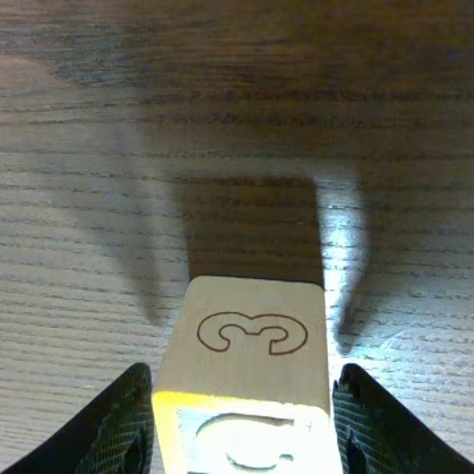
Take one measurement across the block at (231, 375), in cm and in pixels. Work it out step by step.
Physical size ≈ 2.9 cm
Opposite edges: (158, 375), (328, 375)
Size in pixels = 328 − 158 = 170 px
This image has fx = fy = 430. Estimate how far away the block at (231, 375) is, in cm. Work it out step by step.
Depth = focal length × physical size / size in pixels = 430 × 2.9 / 170 = 7.3 cm
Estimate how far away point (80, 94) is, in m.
0.075
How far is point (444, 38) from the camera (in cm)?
6.3
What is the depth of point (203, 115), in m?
0.075
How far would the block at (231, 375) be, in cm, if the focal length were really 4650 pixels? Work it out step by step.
Depth = focal length × physical size / size in pixels = 4650 × 2.9 / 170 = 79.3 cm
